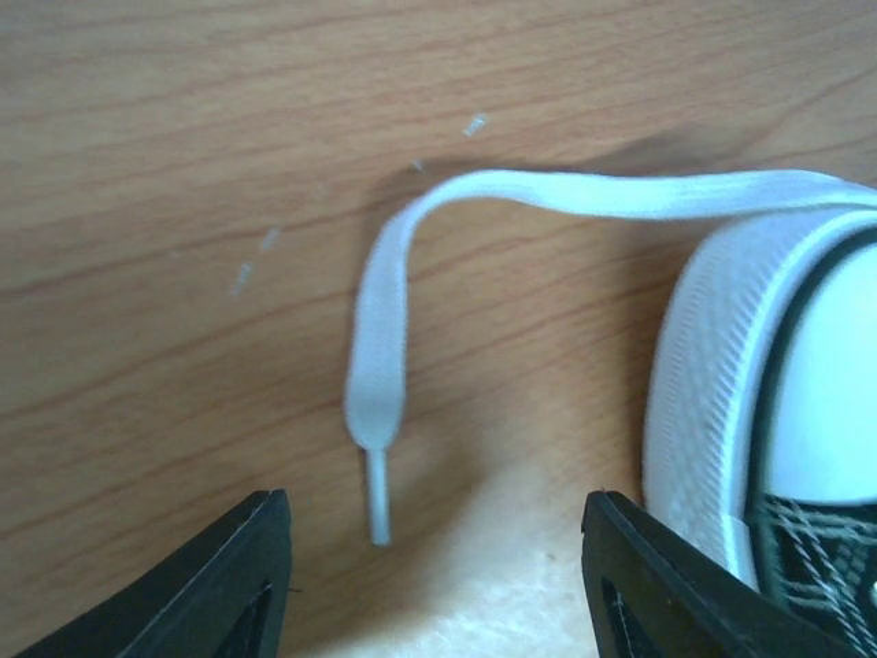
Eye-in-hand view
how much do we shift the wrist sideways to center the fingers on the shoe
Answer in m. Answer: 0.060 m to the right
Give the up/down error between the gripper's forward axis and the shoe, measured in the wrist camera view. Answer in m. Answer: 0.009 m up
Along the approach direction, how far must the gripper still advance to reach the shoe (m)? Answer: 0.008 m
